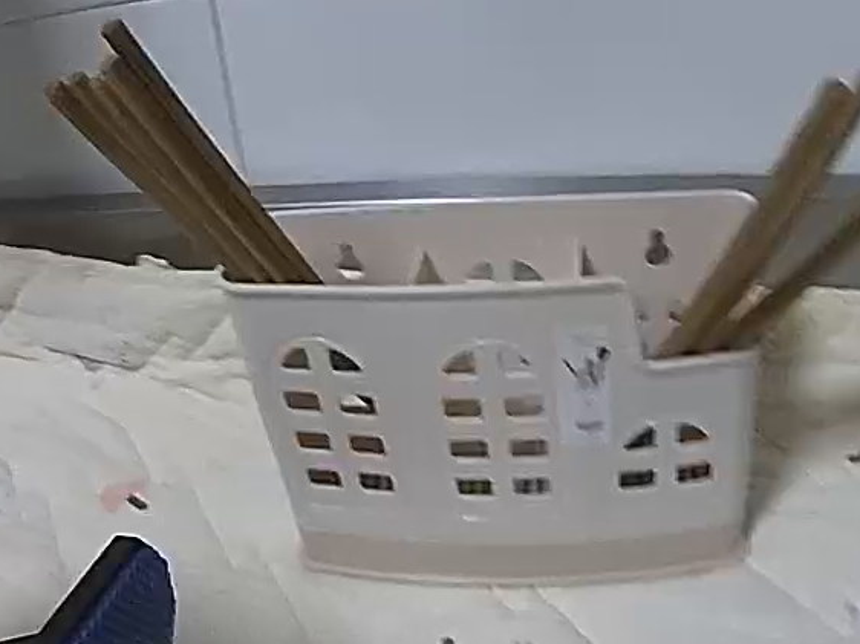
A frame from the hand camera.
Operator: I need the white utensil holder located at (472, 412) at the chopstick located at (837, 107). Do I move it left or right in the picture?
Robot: right
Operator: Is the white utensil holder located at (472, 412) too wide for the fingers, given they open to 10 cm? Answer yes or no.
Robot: yes
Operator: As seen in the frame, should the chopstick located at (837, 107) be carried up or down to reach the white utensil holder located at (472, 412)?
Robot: down
